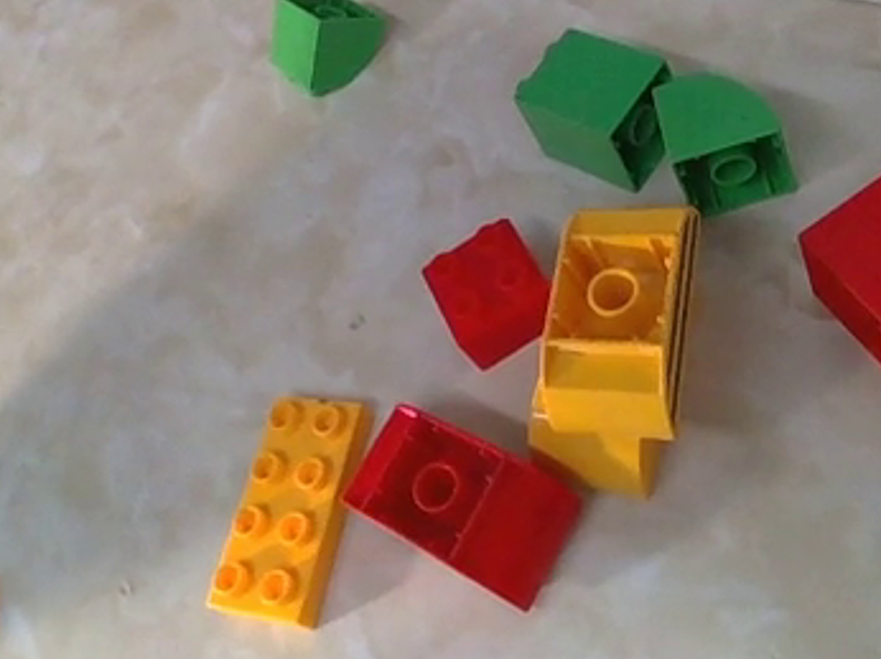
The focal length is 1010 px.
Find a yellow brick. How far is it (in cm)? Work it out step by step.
Location: (609, 339)
Edges: (595, 488), (626, 210)
Span in pixels = sqrt((626 - 595)^2 + (488 - 210)^2) = 280 px
Physical span: about 7.4 cm
Distance from the camera = focal length * physical span / span in pixels = 1010 * 7.4 / 280 = 26.7 cm
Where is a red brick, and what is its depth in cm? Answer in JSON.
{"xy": [464, 502], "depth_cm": 25.8}
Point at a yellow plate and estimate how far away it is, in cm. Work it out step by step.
Location: (291, 507)
Edges: (260, 619), (317, 397)
Span in pixels = sqrt((317 - 260)^2 + (619 - 397)^2) = 229 px
Physical span: about 6.4 cm
Distance from the camera = focal length * physical span / span in pixels = 1010 * 6.4 / 229 = 28.2 cm
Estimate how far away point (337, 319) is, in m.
0.334
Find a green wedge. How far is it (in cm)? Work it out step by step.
Location: (327, 36)
Edges: (271, 44), (380, 44)
Span in pixels = 380 - 271 = 109 px
Physical span: about 4.4 cm
Distance from the camera = focal length * physical span / span in pixels = 1010 * 4.4 / 109 = 40.8 cm
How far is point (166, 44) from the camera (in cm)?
46.4
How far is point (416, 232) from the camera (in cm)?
34.3
